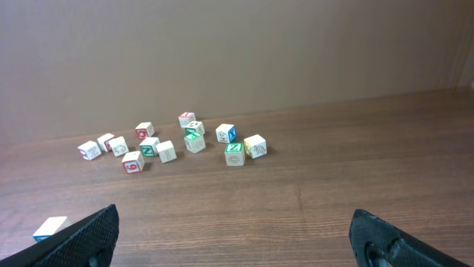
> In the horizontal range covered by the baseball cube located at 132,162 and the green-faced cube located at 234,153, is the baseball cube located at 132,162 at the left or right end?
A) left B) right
A) left
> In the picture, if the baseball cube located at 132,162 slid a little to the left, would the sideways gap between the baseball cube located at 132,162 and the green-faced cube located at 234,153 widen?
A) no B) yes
B) yes
